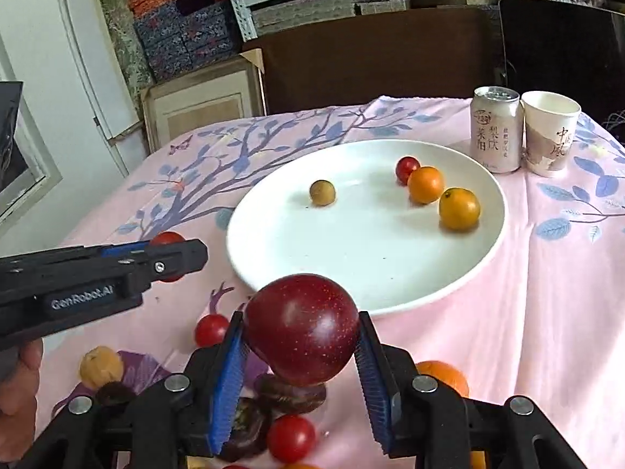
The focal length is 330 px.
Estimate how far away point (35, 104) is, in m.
0.93
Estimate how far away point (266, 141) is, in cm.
54.8
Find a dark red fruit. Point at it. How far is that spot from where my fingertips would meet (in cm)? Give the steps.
Where the fingertips would meet: at (305, 328), depth ≈ 12.9 cm
Dark red fruit: at (303, 328), depth ≈ 9.8 cm
Forward = object depth − fingertip depth = 9.8 − 12.9 = -3.1 cm
Right of the fingertips ≈ -0.1 cm
Down from the fingertips ≈ -0.9 cm
Straight-line distance = √(forward² + right² + down²) = √((-3.1)² + (-0.1)² + (-0.9)²) = 3.2 cm
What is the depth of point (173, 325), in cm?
27.8
